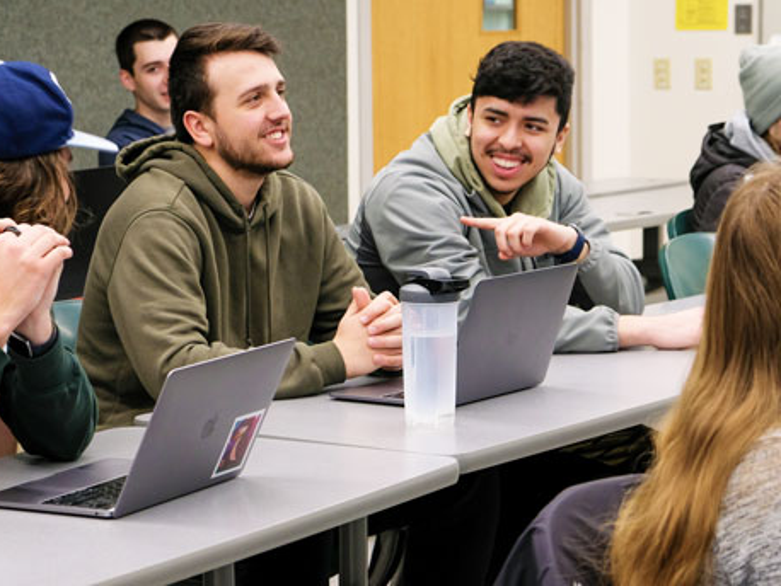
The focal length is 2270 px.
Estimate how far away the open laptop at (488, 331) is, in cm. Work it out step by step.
Edges: (332, 393), (555, 338)
Physical size: about 35.0 cm
Size in pixels = sqrt((555 - 332)^2 + (393 - 338)^2) = 230 px
Depth = focal length * physical size / size in pixels = 2270 * 35.0 / 230 = 345.4 cm
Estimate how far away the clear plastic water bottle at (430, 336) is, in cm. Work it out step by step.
Edges: (434, 267), (434, 424)
Physical size: about 22.4 cm
Size in pixels = 424 - 267 = 157 px
Depth = focal length * physical size / size in pixels = 2270 * 22.4 / 157 = 323.9 cm
